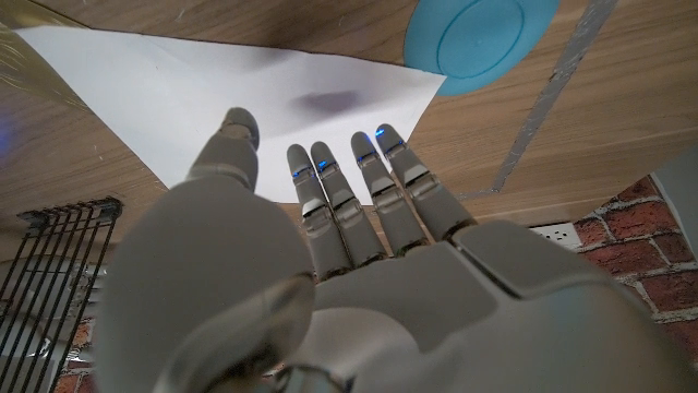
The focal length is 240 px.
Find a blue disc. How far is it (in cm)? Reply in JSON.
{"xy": [479, 39], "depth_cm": 16.9}
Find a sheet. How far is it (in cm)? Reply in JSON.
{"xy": [153, 93], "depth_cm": 19.3}
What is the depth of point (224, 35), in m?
0.162
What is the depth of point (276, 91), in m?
0.199
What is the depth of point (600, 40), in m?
0.181
